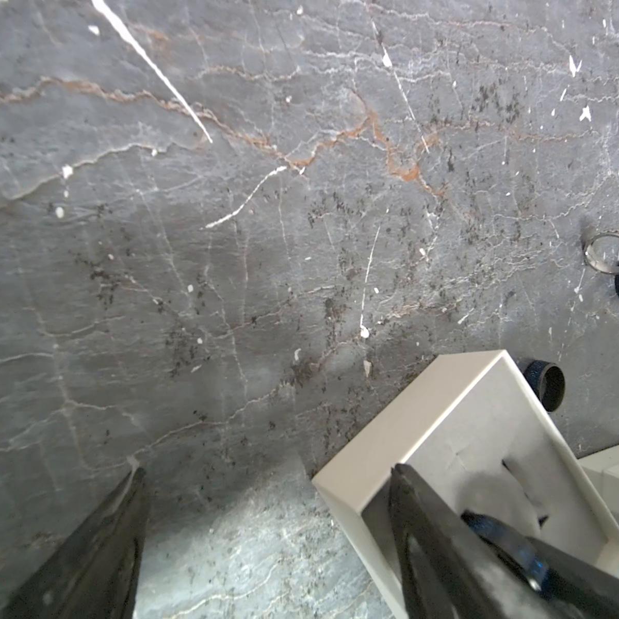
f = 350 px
Am I to the right of the open lift-off lid box at (x=467, y=428), meaning I should slide left?
Answer:
No
How much distance separates the camera from the open lift-off lid box at (x=467, y=428)? No need to be exact.
Answer:
Approx. 0.10 m
